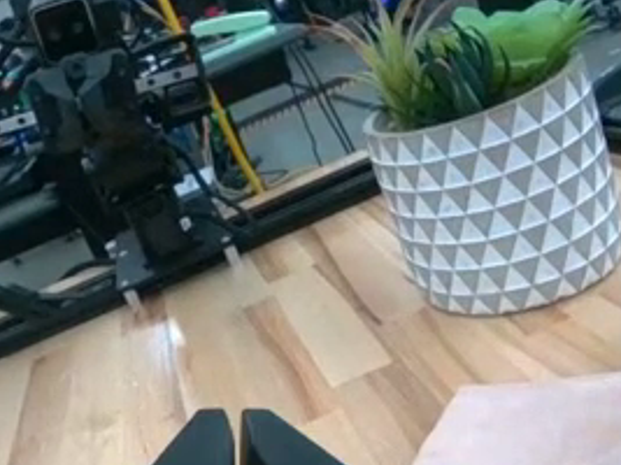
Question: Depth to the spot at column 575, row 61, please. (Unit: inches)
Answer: 18.6 inches, roughly.

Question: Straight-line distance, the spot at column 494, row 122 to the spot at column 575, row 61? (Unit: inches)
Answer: Roughly 2.6 inches in a straight line.

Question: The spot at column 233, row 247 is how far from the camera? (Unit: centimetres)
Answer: Looks like 75.5 centimetres.

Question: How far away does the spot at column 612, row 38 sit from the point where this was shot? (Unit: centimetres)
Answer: I'd say 428.9 centimetres.

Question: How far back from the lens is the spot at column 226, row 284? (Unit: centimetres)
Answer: Looks like 69.9 centimetres.

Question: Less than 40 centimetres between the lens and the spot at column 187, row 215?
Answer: No.

